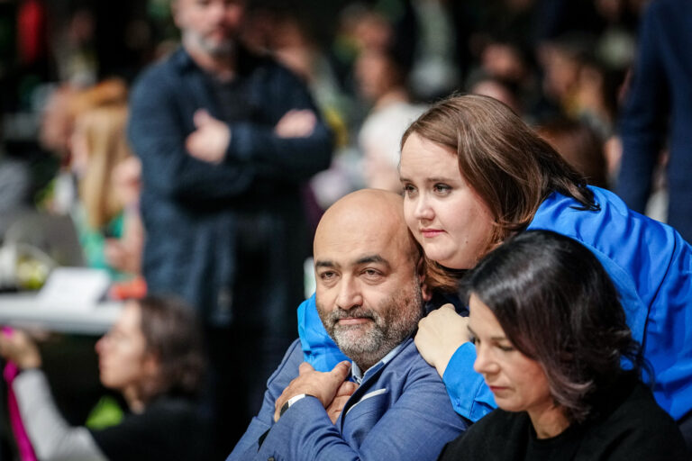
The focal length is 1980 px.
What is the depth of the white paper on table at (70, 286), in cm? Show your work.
Edges: (43, 285), (106, 291)
True size ≈ 28.5 cm
Apparent size = √((106 − 43)² + (291 − 285)²) = 63 px
Depth = focal length × true size ÷ apparent size = 1980 × 28.5 ÷ 63 = 895.7 cm
